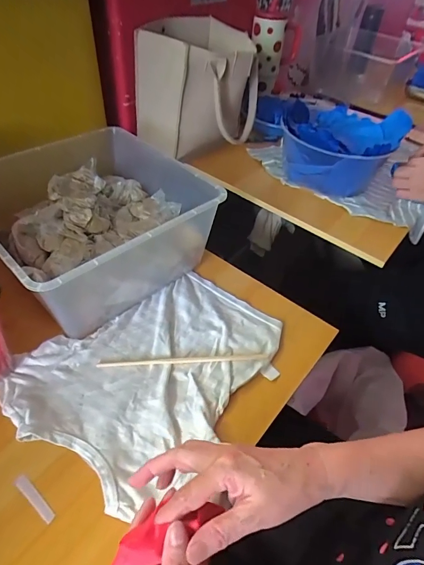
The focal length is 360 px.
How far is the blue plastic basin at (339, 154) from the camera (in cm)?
71.8
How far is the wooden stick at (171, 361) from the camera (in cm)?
48.0
